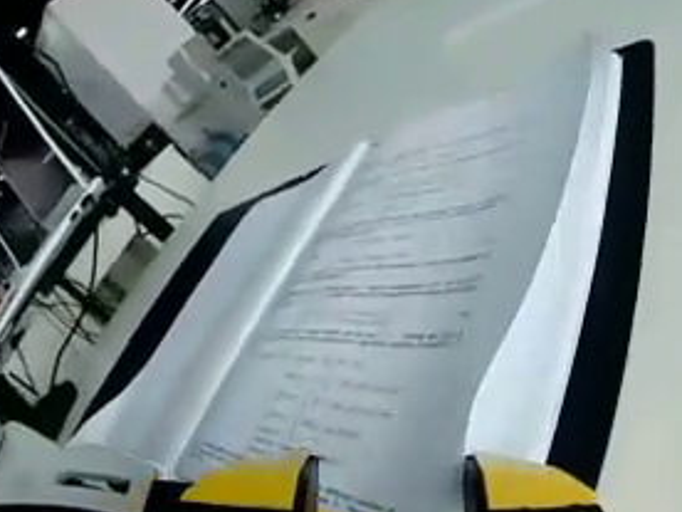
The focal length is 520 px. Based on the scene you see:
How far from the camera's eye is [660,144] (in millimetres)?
168

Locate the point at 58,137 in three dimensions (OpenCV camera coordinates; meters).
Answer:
(-0.376, -0.151, 0.604)

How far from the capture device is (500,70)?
12.66 inches

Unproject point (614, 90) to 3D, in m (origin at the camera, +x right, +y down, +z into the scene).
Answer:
(0.124, -0.075, 0.207)

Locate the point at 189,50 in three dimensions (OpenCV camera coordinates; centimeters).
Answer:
(-118.3, -155.1, 366.0)

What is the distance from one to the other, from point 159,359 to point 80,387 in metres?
0.24

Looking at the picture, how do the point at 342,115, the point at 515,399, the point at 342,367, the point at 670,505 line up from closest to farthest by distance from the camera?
the point at 670,505 < the point at 515,399 < the point at 342,367 < the point at 342,115

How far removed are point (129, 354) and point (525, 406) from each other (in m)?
0.43

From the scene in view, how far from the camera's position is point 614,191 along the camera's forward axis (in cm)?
17.0

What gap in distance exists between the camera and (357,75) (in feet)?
1.96

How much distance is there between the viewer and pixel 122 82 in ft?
13.04

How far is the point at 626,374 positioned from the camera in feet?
0.40

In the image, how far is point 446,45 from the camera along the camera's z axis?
17.63 inches

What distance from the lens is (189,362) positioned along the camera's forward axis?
336 millimetres

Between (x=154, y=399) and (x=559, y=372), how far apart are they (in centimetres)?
28.4

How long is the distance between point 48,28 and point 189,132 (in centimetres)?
175.8

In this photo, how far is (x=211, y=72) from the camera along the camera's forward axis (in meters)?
3.62

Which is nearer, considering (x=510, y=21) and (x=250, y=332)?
(x=250, y=332)

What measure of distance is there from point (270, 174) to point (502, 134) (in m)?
0.34

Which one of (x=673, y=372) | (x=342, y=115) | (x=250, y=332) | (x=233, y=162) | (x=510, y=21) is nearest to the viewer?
(x=673, y=372)

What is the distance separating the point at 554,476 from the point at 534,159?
0.499 ft

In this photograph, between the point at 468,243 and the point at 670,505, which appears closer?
the point at 670,505

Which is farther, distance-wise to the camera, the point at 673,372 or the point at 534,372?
the point at 534,372
